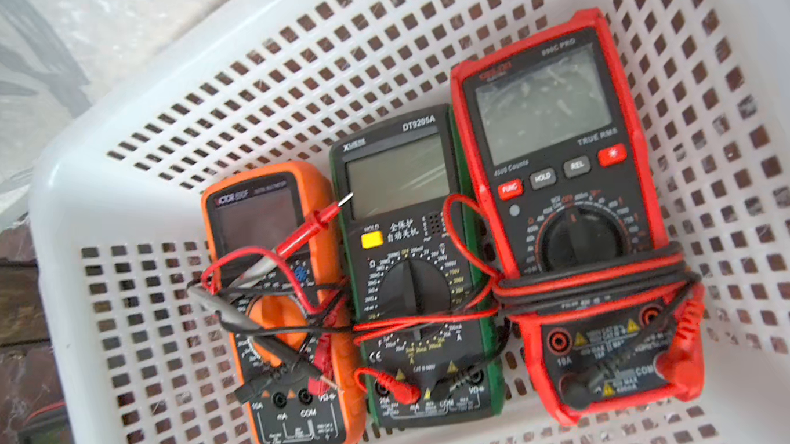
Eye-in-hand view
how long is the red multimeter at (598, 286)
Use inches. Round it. 7 in
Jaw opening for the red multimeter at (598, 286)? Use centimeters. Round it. 7 cm
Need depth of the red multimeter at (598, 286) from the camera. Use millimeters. 165 mm
